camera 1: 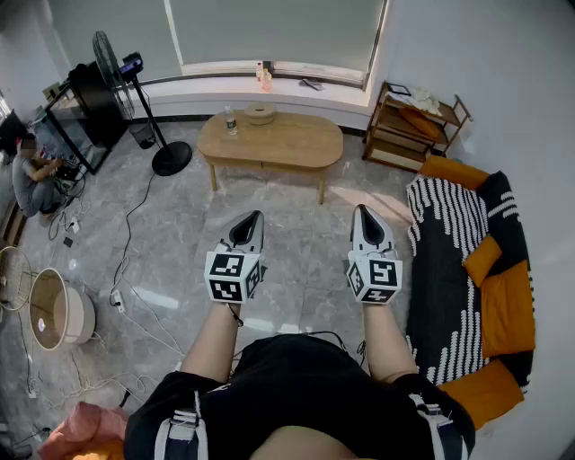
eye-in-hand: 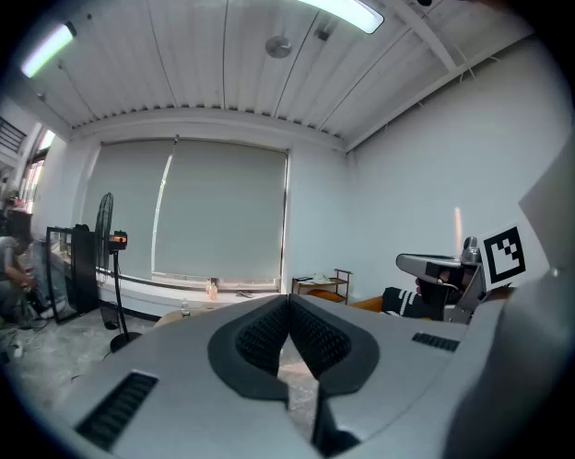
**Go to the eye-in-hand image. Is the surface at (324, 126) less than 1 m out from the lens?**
nope

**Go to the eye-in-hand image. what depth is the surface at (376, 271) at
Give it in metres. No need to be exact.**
1.7 m

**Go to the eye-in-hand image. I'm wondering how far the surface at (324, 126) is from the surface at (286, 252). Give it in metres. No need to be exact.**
2.2 m

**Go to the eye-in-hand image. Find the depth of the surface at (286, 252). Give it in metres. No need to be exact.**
2.0 m

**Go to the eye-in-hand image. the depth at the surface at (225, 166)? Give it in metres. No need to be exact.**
1.9 m

